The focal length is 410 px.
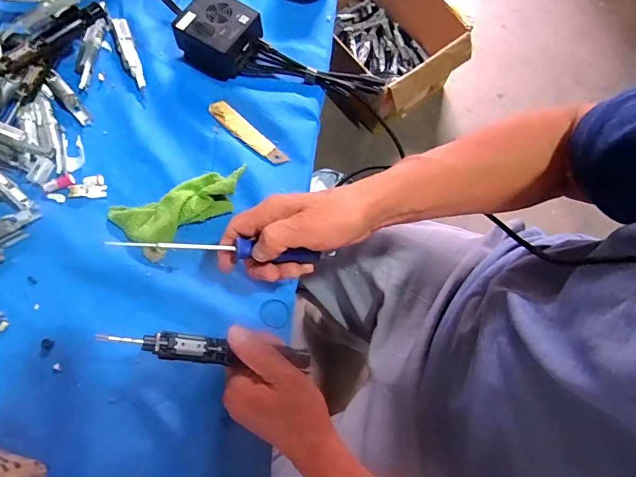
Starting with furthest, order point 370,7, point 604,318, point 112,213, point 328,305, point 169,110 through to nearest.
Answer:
point 370,7
point 328,305
point 169,110
point 112,213
point 604,318

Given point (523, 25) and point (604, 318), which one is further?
point (523, 25)

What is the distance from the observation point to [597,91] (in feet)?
3.97

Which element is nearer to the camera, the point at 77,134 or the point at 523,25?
the point at 77,134

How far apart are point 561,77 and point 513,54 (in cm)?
15.1

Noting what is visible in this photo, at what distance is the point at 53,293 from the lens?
1.329ft

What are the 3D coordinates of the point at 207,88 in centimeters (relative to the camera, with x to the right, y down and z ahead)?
(-13.1, -17.7, 48.1)

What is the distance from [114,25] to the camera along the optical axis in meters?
0.49

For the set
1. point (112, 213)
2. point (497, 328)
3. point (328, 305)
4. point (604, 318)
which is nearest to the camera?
point (604, 318)

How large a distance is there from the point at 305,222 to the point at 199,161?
20.0 centimetres

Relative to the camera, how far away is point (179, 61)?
1.644 feet

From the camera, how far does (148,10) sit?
0.52 metres

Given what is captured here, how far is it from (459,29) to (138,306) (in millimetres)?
1043

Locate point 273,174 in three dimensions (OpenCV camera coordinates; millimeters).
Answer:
(-49, -71, 455)

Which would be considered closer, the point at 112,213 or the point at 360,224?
the point at 360,224

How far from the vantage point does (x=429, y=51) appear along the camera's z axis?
1.21 metres

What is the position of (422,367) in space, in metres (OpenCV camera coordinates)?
(0.117, 0.145, 0.471)

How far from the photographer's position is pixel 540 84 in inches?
48.90

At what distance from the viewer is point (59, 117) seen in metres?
0.47

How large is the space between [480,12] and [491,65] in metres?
0.17

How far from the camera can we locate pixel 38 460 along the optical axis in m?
0.35

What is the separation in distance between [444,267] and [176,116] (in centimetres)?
36.8

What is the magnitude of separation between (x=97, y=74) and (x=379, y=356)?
0.49m
